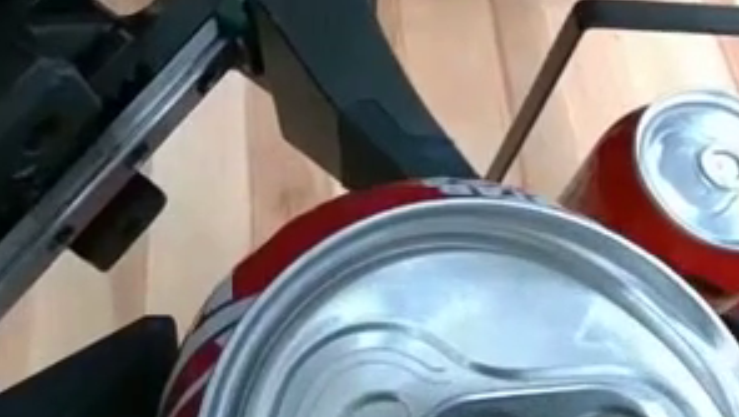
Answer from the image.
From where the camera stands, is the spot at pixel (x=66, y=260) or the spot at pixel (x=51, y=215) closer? the spot at pixel (x=51, y=215)
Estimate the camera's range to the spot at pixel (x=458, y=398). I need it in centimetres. approximately 8.1 centimeters
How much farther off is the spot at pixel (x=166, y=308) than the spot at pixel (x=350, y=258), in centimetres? approximately 27.1 centimeters
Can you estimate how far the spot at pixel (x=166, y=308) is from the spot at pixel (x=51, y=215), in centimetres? approximately 22.3 centimeters
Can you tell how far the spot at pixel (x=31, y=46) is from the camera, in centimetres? approximately 13.0 centimeters
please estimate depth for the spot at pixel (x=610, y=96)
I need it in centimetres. approximately 45.2 centimeters
